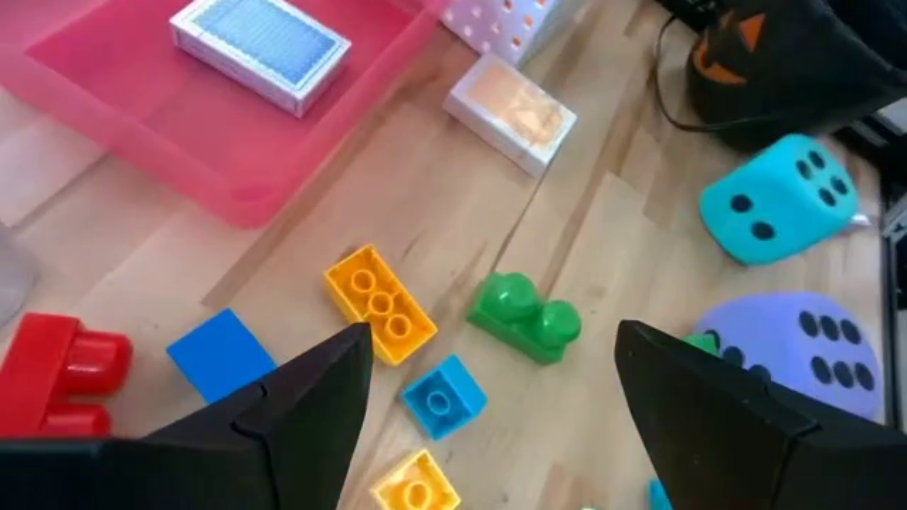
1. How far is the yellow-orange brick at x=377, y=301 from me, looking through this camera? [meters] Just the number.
0.258
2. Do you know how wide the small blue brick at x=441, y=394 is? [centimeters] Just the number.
3.9
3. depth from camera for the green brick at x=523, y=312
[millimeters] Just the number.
270
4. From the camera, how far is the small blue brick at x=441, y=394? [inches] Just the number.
9.5
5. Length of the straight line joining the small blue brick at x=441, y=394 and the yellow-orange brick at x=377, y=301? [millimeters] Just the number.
62
